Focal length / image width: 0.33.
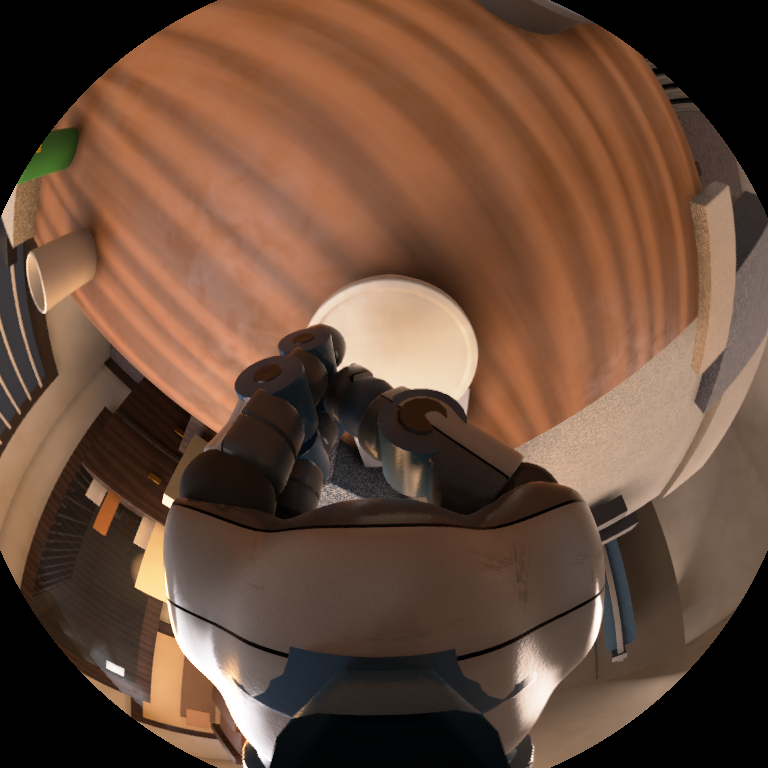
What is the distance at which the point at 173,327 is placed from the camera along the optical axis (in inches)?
7.65

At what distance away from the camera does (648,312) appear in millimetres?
156

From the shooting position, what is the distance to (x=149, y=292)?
16.6cm

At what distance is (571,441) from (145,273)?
0.755m

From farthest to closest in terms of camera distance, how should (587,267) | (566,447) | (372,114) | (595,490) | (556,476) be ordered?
(595,490) → (556,476) → (566,447) → (587,267) → (372,114)

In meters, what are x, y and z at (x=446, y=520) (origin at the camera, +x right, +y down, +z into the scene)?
(0.010, 0.022, 0.035)

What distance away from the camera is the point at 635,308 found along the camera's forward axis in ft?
0.515

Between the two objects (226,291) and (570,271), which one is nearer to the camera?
(570,271)

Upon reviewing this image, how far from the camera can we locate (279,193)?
0.419 ft

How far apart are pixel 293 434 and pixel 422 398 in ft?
0.129

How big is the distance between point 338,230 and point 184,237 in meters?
0.138

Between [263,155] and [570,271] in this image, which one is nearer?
[263,155]

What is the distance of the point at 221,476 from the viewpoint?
42mm

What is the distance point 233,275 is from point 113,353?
85.72 inches

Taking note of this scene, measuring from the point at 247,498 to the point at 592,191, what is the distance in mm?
261

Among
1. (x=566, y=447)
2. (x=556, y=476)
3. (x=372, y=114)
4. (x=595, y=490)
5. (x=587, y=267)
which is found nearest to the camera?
(x=372, y=114)

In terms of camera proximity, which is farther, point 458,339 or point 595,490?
point 595,490

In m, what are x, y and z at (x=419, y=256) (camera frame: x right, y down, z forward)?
(0.025, -0.088, 0.158)

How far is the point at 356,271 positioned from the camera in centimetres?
16.7

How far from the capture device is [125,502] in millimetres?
601

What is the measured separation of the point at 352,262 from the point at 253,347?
12.1 cm

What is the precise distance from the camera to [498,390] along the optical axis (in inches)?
9.17

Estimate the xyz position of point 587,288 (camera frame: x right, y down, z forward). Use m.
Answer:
(0.175, -0.082, 0.156)
